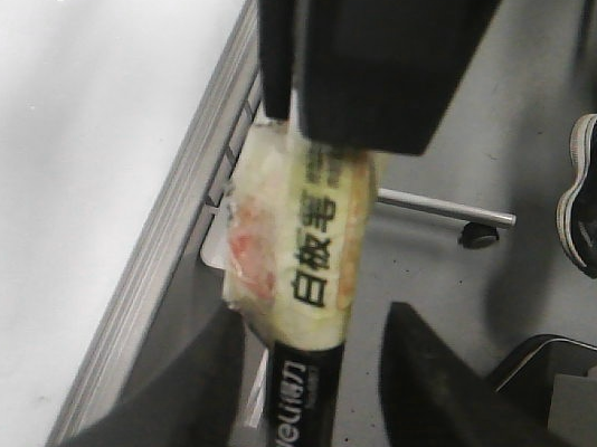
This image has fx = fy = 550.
[request] Point (x=477, y=320) is further than point (x=433, y=350) by how much in m?
[reply] 0.968 meters
[request] depth from camera for point (x=261, y=11)
I need it in m.
[reply] 0.101 meters
[request] What's the z-distance of point (x=121, y=362) from the camera in m?
[reply] 0.225 meters
[request] Who is nearer to the camera, point (x=555, y=262) or point (x=46, y=123)?
[reply] Point (x=46, y=123)
[request] the depth at point (x=424, y=258) in m?
[reply] 1.118 meters
